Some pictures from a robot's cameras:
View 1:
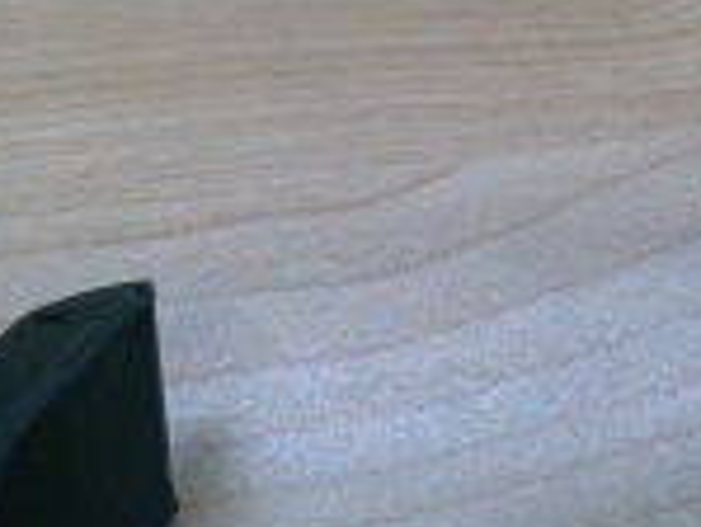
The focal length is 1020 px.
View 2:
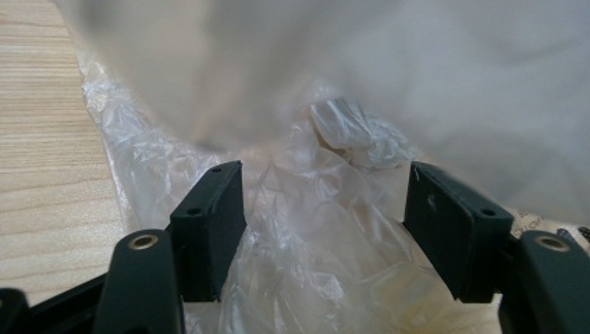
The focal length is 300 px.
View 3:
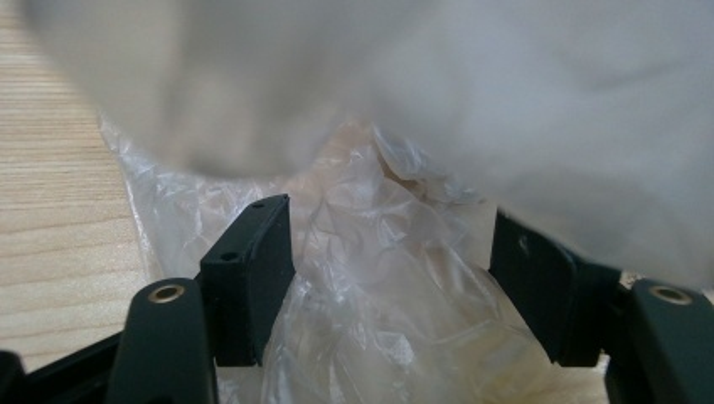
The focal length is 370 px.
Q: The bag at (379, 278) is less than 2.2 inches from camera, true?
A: no
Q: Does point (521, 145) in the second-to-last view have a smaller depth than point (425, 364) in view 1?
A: no
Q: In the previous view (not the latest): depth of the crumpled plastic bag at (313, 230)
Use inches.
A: approximately 3.7 inches
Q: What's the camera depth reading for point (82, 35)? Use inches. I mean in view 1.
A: approximately 5.4 inches
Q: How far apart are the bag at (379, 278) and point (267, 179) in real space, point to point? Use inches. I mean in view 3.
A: approximately 1.8 inches
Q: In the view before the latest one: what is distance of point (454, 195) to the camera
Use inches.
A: approximately 3.0 inches
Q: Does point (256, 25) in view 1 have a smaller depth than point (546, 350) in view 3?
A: no
